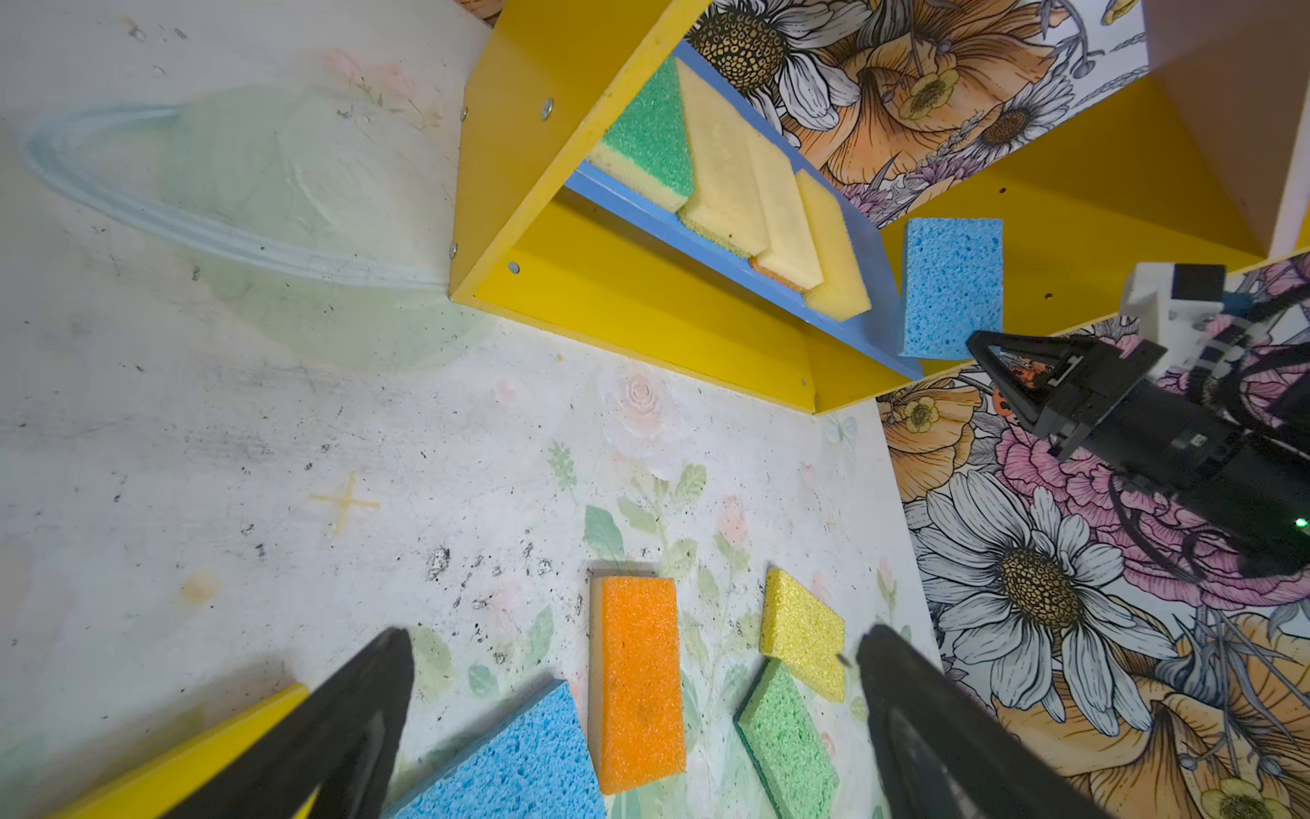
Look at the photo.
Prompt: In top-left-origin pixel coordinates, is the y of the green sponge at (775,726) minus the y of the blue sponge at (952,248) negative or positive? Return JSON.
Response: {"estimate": "positive"}

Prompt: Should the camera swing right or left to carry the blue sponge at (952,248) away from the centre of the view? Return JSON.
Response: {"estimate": "left"}

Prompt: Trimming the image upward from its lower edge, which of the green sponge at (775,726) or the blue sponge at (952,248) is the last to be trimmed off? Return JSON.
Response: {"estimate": "the blue sponge"}

